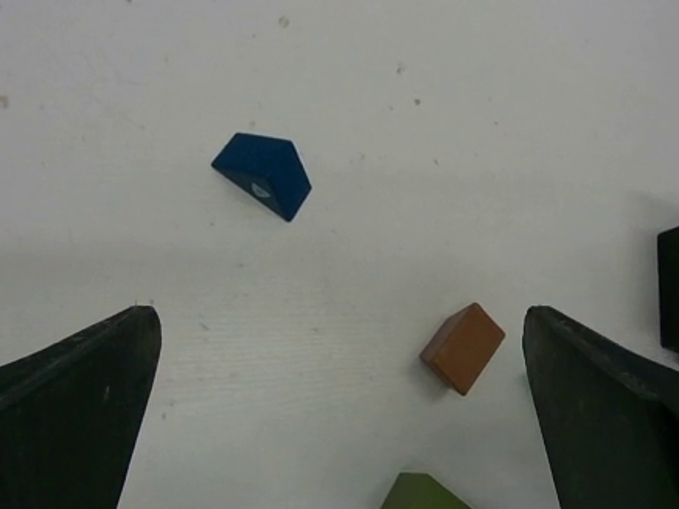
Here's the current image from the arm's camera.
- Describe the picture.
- A few colored blocks lie on a speckled whitish surface, with two dark gripper fingers reaching in from the bottom corners.
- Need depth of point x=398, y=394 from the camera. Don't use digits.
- fourteen inches
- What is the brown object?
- It is a small rectangular block.
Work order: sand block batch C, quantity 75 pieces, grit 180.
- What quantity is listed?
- 75 pieces
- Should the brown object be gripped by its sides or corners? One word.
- Sides
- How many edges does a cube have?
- 12 edges
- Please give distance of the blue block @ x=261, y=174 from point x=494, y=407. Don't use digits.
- eight inches
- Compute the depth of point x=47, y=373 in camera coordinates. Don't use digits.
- four inches
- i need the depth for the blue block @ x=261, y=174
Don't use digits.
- thirteen inches
